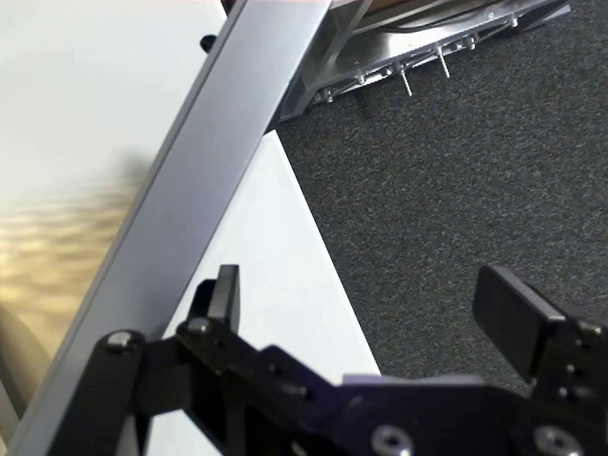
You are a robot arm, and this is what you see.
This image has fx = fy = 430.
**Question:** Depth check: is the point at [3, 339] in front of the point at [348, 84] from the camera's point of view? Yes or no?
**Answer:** yes

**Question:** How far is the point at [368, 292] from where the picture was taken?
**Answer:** 4.7 feet

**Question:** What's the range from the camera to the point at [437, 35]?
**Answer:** 3.6 feet

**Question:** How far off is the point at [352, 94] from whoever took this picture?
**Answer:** 4.6 feet

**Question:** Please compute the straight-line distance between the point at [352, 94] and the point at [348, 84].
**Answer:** 0.8 feet

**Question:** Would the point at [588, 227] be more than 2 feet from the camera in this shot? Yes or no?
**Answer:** yes

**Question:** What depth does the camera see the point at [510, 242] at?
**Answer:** 4.9 feet

